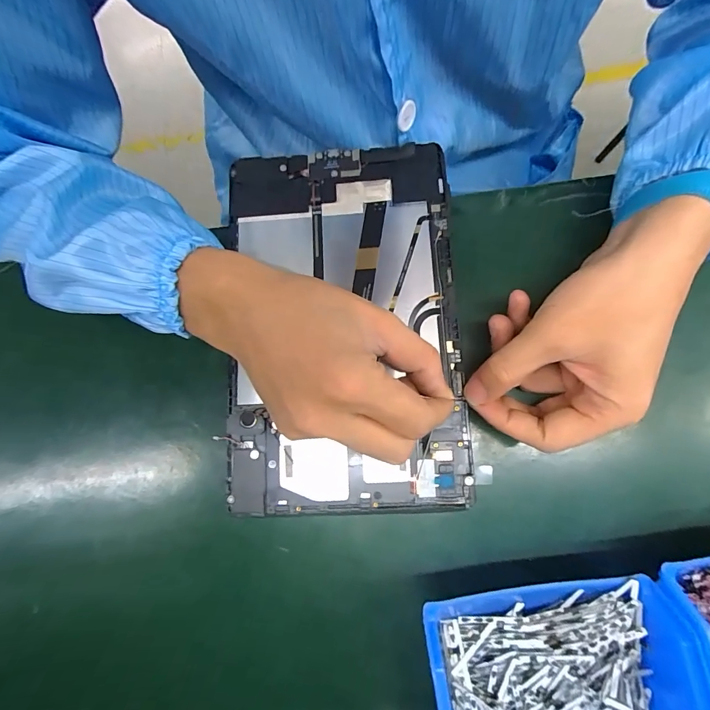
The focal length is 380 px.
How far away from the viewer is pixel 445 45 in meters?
0.253

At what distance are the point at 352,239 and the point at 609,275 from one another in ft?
0.495

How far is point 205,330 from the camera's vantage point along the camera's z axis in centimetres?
21.6

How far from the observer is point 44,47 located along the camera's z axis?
8.38 inches

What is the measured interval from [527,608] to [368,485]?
113 mm

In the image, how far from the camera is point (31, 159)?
217 millimetres

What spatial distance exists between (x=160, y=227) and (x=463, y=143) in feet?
0.826

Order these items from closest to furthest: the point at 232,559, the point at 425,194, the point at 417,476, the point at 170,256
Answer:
the point at 170,256, the point at 417,476, the point at 425,194, the point at 232,559

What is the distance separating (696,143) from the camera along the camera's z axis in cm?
20.3

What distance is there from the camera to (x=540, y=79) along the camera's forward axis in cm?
27.8

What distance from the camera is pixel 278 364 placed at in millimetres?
185

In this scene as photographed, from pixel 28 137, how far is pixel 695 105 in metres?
0.380

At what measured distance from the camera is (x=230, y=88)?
0.329m

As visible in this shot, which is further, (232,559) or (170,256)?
(232,559)

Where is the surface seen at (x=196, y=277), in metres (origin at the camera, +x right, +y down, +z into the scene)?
(-0.084, -0.041, 0.205)

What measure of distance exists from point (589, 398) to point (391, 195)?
0.176 m

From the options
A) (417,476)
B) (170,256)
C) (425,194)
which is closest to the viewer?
(170,256)

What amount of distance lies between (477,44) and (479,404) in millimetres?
230

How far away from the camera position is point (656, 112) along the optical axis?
0.242 metres

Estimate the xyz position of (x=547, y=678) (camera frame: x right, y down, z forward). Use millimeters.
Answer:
(106, 178, 211)

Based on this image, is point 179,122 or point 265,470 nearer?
point 265,470

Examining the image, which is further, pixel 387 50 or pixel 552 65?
pixel 552 65

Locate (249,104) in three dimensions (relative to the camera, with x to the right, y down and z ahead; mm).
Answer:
(-92, -219, 335)
